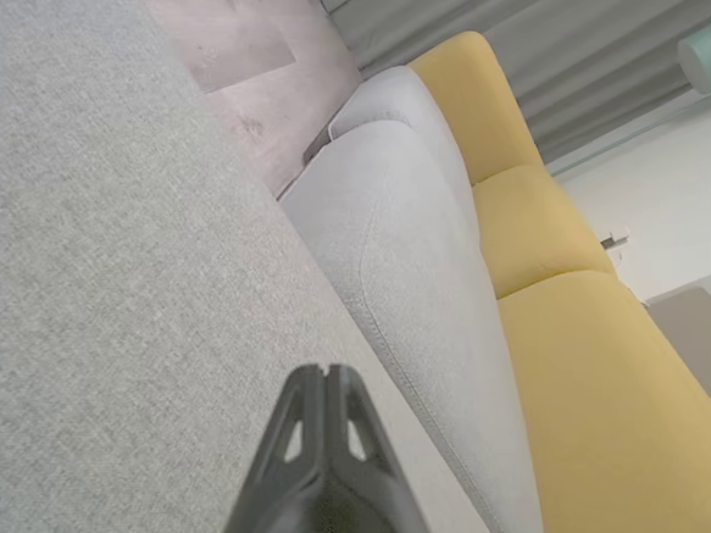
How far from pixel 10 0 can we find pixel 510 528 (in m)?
0.76

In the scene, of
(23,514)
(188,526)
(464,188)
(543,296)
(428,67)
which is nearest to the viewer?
(23,514)

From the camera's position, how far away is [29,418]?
5.68 inches

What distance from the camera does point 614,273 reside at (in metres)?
1.73

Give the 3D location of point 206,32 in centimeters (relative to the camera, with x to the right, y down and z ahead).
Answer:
(-37.1, -57.7, 152.9)

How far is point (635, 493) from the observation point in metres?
0.92

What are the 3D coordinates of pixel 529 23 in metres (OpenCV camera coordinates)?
(0.912, -1.270, 3.353)

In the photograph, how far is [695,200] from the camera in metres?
2.30

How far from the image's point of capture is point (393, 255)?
2.458 ft

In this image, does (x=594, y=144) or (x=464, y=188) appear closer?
(x=464, y=188)

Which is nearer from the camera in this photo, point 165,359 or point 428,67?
point 165,359

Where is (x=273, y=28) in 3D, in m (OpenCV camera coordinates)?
(-0.287, -0.819, 2.156)

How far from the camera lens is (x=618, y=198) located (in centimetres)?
268.9

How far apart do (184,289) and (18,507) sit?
113 millimetres

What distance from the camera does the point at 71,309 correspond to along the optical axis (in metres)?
0.17

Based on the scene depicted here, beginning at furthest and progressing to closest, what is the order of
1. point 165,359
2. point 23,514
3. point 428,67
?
point 428,67, point 165,359, point 23,514

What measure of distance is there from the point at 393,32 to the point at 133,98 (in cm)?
337.4

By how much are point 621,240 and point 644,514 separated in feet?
5.33

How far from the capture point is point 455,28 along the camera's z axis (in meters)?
3.39

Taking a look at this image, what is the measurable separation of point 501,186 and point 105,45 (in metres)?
2.43

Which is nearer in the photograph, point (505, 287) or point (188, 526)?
point (188, 526)

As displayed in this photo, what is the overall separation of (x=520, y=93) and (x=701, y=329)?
2119mm

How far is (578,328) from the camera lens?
1406 mm
